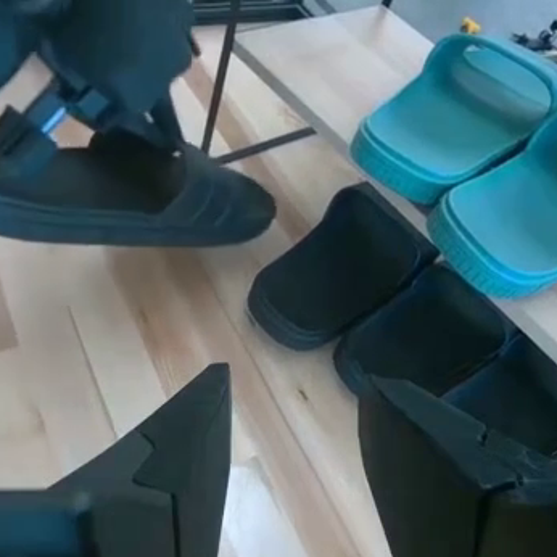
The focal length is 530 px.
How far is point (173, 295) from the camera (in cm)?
44.8
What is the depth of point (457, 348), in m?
0.439
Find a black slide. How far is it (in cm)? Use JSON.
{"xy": [363, 255], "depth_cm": 47.5}
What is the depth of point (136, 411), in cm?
38.4
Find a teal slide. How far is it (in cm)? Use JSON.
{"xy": [488, 90], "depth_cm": 40.5}
